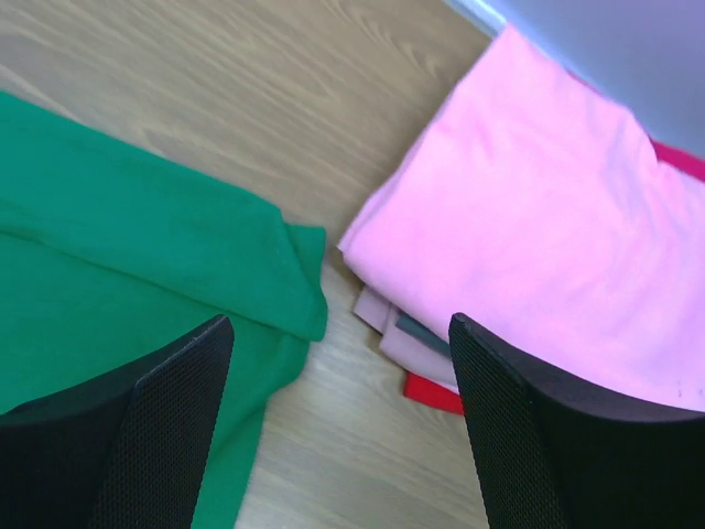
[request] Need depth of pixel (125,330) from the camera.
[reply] About 0.252 m
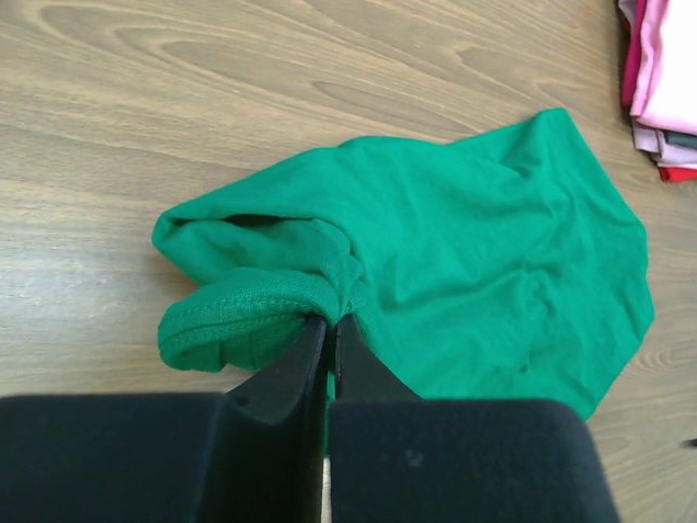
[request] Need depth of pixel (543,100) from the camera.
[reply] About 0.429 m
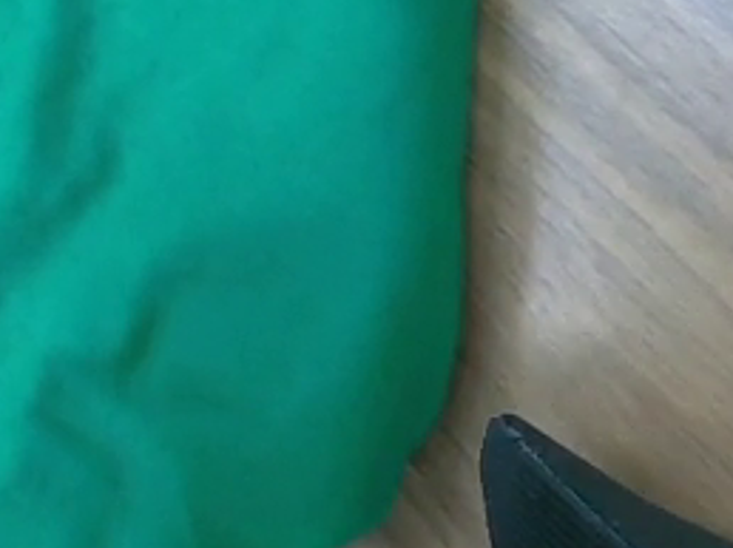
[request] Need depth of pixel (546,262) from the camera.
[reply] About 0.168 m
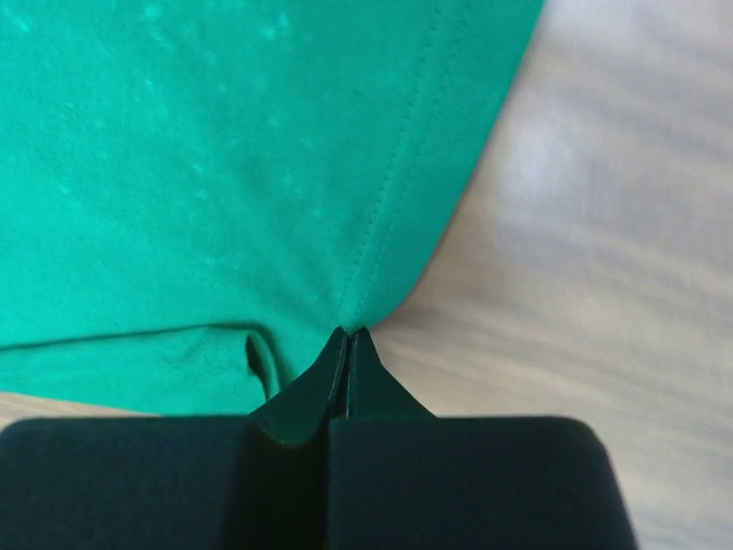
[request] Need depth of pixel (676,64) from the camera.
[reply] About 0.094 m
